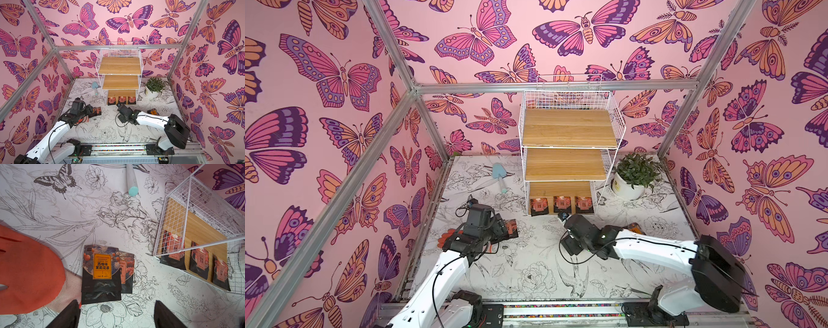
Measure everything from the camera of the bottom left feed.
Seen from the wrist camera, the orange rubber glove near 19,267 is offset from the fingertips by 16.1 cm to the left.
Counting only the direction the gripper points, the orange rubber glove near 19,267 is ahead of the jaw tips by 7.0 cm.
